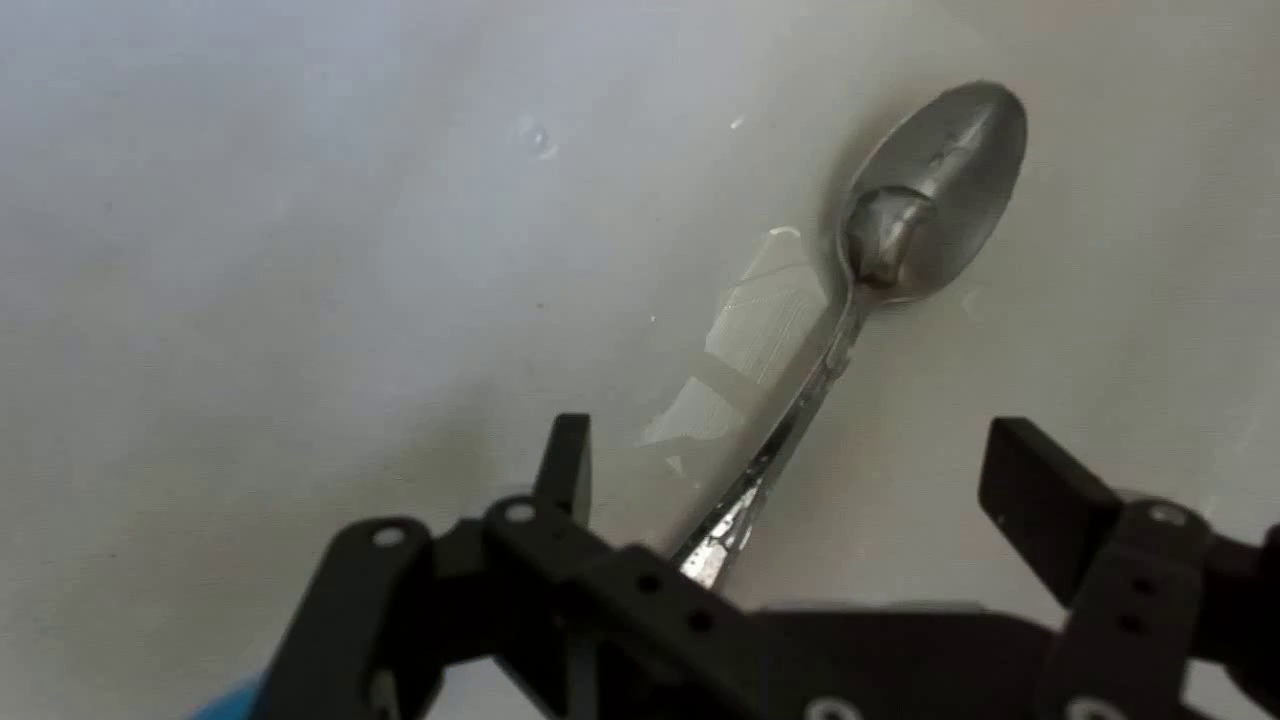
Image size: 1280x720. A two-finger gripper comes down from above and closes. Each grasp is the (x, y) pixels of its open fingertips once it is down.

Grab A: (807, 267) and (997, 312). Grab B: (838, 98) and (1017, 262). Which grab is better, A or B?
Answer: B

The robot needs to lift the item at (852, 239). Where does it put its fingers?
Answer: [[852, 122], [993, 264]]

